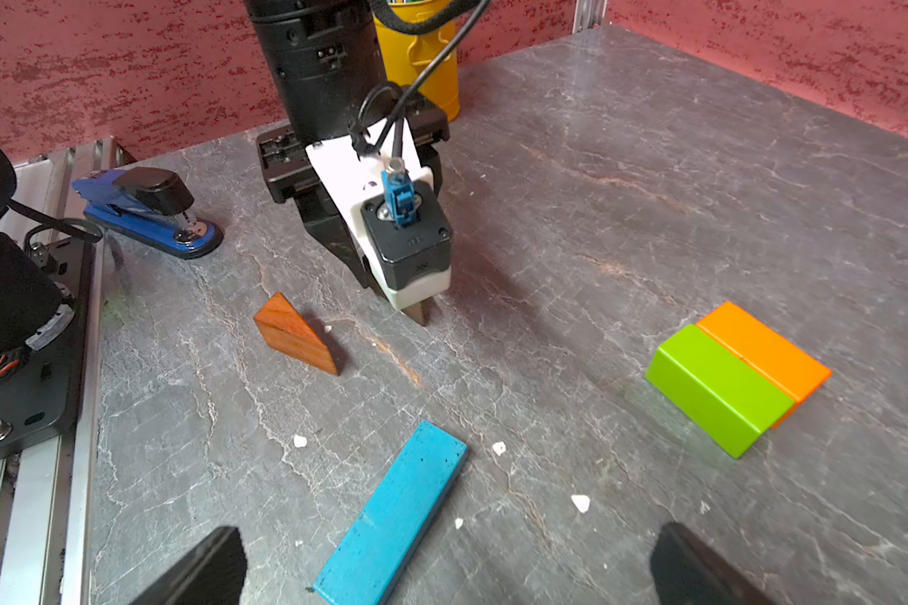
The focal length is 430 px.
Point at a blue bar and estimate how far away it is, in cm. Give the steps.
Position in the image: (390, 523)
Endpoints: (365, 505), (420, 542)
Size in the image = sqrt((420 - 365)^2 + (542 - 505)^2) = 66 px
True size: about 3.2 cm
Distance from the camera = focal length * true size / size in the image = 430 * 3.2 / 66 = 20.8 cm
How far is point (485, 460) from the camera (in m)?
0.235
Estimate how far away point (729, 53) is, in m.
0.547
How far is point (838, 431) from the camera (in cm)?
23.1
